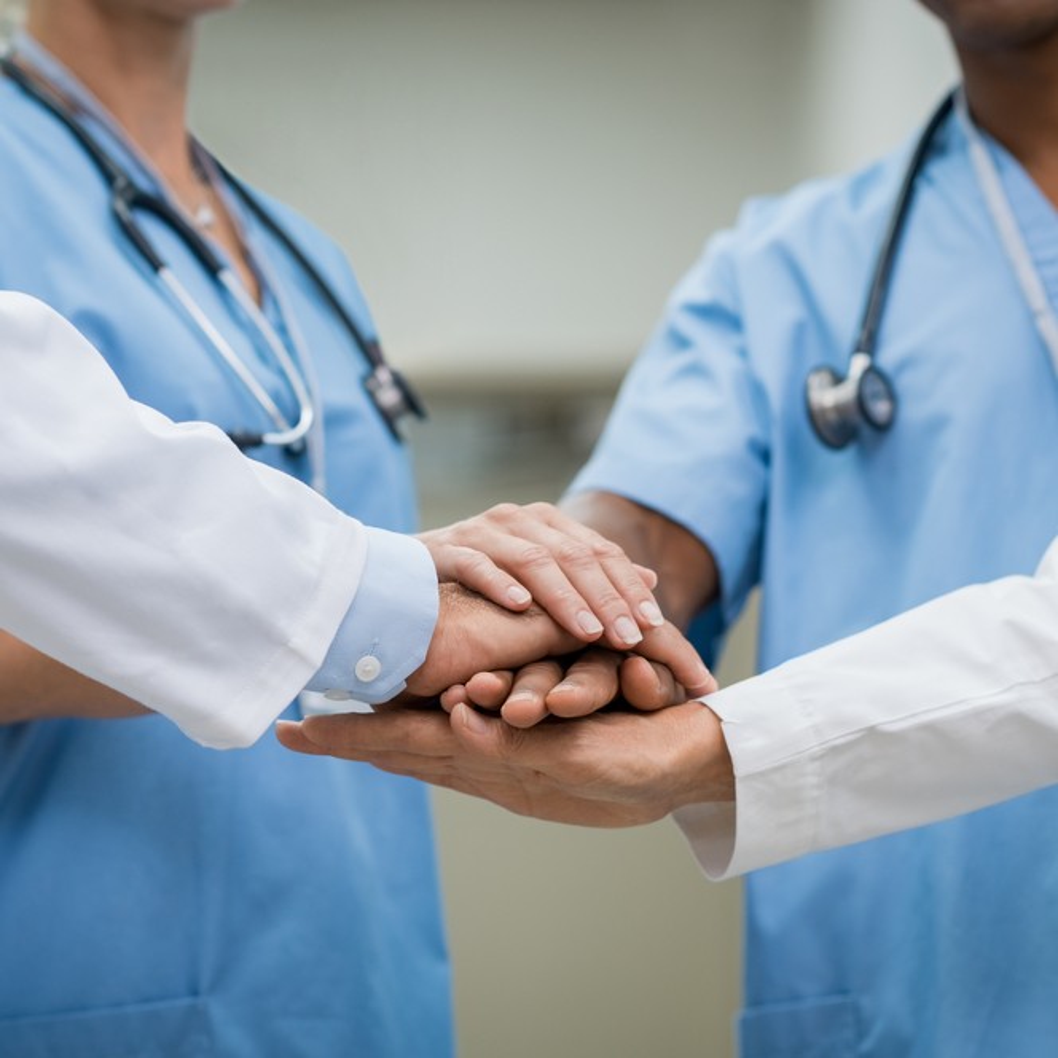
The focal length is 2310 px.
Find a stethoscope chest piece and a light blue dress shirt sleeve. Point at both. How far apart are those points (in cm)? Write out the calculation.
Stethoscope chest piece: at (850, 402), depth ~ 131.3 cm
Light blue dress shirt sleeve: at (380, 626), depth ~ 108.4 cm
Gap in the image plane ~ 27.8 cm
Depth gap = 131.3 - 108.4 = 22.9 cm
Total distance = sqrt(gap in the image plane**2 + depth gap**2) = sqrt(27.8**2 + 22.9**2) = 36.0 cm
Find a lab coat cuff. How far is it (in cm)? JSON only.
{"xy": [760, 783], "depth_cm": 113.4}
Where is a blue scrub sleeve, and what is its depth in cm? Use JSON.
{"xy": [695, 427], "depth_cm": 139.0}
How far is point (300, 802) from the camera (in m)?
1.27
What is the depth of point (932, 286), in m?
1.35
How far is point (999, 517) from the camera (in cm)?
128.3
